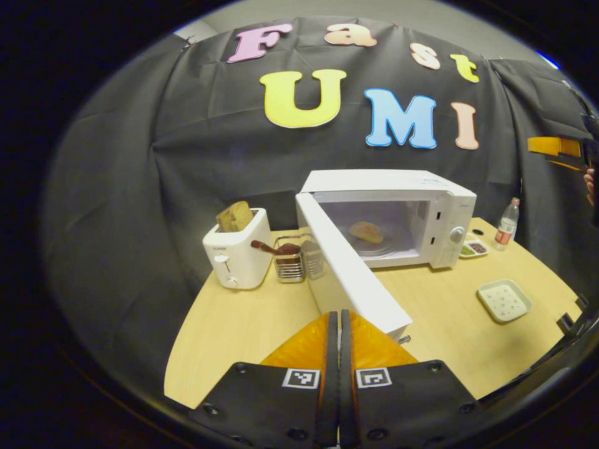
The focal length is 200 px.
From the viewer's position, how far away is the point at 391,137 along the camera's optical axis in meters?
0.711

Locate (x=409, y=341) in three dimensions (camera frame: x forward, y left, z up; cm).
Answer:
(29.5, -20.9, -27.6)

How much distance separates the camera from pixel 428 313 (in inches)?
13.57

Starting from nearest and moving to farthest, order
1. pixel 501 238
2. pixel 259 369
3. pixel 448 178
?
pixel 259 369 → pixel 501 238 → pixel 448 178

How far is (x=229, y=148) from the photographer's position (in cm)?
71.1

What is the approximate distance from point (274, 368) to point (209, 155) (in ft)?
2.741

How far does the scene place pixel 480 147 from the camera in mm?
648

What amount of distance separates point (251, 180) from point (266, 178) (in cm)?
6.2

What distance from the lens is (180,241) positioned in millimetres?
863

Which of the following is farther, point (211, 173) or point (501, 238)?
point (211, 173)

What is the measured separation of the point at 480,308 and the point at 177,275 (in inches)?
45.82

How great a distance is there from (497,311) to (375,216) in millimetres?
515

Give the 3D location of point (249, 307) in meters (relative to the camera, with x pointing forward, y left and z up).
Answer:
(0.459, 0.137, -0.234)

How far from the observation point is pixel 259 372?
0.211 feet

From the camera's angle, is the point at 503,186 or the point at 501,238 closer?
the point at 501,238

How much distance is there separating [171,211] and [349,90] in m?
0.966

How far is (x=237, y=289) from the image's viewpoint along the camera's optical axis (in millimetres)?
524

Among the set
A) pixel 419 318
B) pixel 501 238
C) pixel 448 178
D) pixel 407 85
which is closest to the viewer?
pixel 419 318

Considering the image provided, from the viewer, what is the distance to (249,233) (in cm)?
47.9

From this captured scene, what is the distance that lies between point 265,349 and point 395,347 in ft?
1.181

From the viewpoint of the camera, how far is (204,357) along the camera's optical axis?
0.308 meters

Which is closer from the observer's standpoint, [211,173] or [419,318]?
[419,318]

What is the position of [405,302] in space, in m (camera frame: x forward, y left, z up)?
(0.397, -0.249, -0.218)
